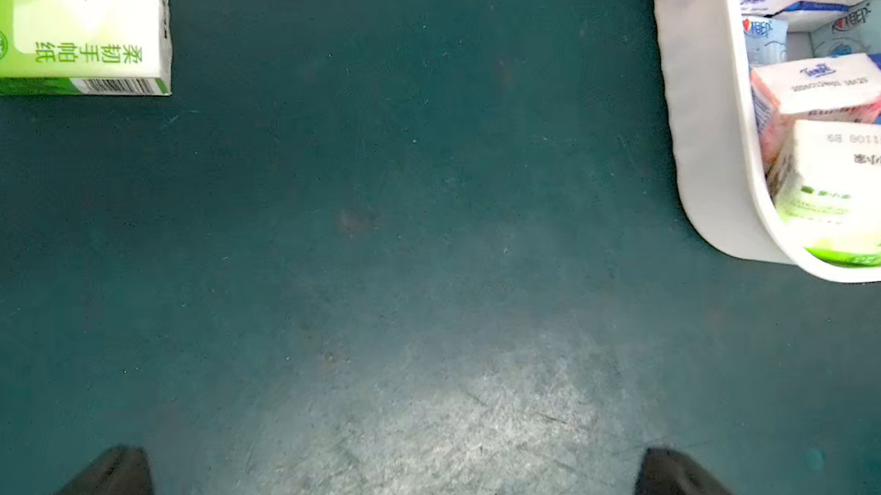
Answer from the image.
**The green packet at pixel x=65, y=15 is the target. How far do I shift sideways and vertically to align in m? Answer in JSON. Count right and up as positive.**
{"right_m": -0.134, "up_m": 0.052}

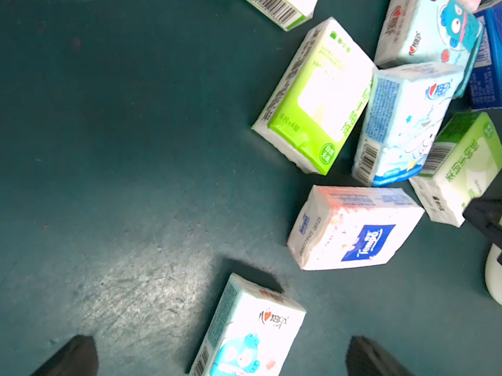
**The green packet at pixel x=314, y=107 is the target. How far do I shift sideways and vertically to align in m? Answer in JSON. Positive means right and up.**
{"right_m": 0.053, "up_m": 0.054}

